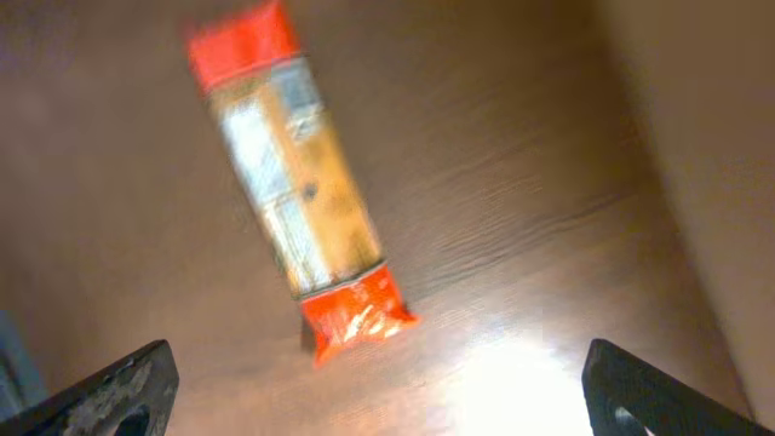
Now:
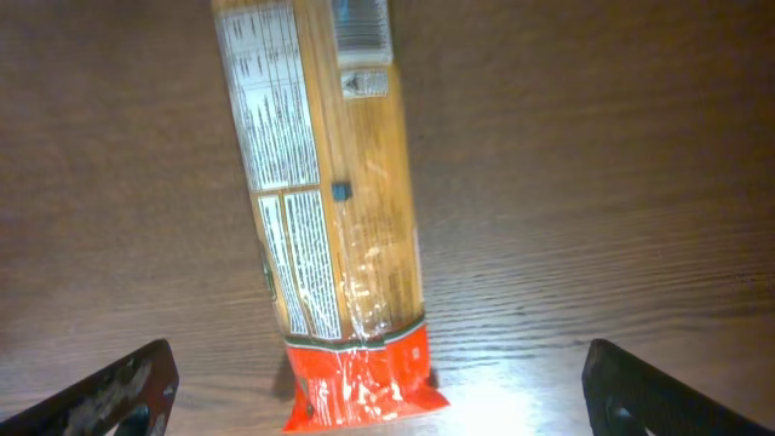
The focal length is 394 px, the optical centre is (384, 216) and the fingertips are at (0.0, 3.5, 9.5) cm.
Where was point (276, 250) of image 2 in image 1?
[280, 241]
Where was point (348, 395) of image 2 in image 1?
[345, 318]
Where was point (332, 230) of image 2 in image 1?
[308, 216]
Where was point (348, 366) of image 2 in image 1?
[339, 299]
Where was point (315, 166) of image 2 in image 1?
[290, 181]
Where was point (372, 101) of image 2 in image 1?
[315, 134]
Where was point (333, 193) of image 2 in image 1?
[304, 195]
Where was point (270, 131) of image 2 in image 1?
[260, 169]
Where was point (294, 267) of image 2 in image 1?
[292, 249]
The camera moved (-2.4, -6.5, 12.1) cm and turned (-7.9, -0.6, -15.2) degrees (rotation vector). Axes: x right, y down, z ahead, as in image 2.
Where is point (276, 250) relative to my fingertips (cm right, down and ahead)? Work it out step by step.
In image 1: (280, 241)
Lens distortion: small
Without the rotation = (280, 241) rotated by (7.9, 0.6, 15.2) degrees = (288, 159)
Disparity in y = 159 - 250 = -91 px
Pixels from centre = 159 - 216 = -57 px
Depth = (focal length * move down - pixels from centre * move ahead) / disparity = (394 * (-6.5) - (-57) * 12.1) / (-91) = (-2561 - (-689.7)) / (-91) = -1871.3 / (-91) = 20.6 cm
Right of the camera = (x - centre x) * depth / focal length = (276 - 384) * 20.6 / 394 = -5.6 cm
Down from the camera = (y - centre y) * depth / focal length = (250 - 216) * 20.6 / 394 = 1.8 cm
Offset = (right, down, depth) - fingertips = (-5.6, 1.8, 20.6) - (0.0, 3.5, 9.5) = (-5.6, -1.7, 11.1) cm
Would closing now pinch that exact spot? no
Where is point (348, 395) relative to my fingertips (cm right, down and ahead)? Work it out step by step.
In image 1: (345, 318)
Lens distortion: small
Without the rotation = (345, 318) rotated by (7.9, 0.6, 15.2) degrees = (332, 249)
Disparity in y = 249 - 395 = -146 px
Pixels from centre = 249 - 216 = 33 px
Depth = (focal length * move down - pixels from centre * move ahead) / disparity = (394 * (-6.5) - 33 * 12.1) / (-146) = (-2561 - 399.3) / (-146) = -2960.3 / (-146) = 20.3 cm
Right of the camera = (x - centre x) * depth / focal length = (348 - 384) * 20.3 / 394 = -1.9 cm
Down from the camera = (y - centre y) * depth / focal length = (395 - 216) * 20.3 / 394 = 9.2 cm
Offset = (right, down, depth) - fingertips = (-1.9, 9.2, 20.3) - (0.0, 3.5, 9.5) = (-1.9, 5.7, 10.8) cm
Would closing now pinch that exact spot? no
